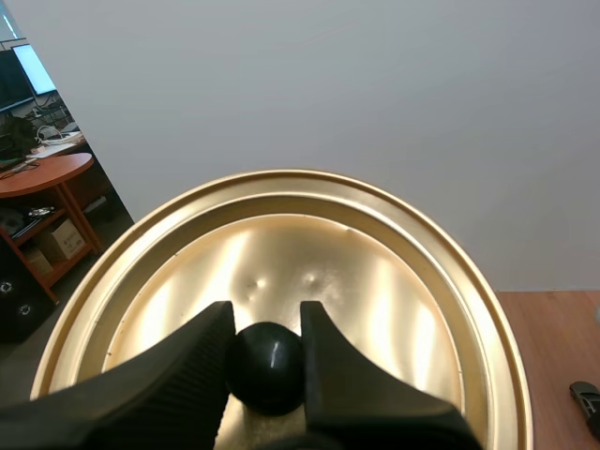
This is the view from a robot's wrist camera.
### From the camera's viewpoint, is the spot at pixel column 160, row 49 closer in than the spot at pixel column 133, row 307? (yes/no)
No

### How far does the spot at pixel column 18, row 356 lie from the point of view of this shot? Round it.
1.76 metres

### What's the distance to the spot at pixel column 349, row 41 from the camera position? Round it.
0.41 metres

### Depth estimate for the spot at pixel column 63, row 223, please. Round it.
1.99 metres

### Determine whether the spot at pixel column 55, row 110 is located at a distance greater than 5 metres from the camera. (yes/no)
No

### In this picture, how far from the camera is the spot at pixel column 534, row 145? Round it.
0.45 metres

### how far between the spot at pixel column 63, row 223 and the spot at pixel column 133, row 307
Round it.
2.23 metres

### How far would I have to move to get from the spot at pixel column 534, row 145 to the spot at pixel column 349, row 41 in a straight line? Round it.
0.26 metres

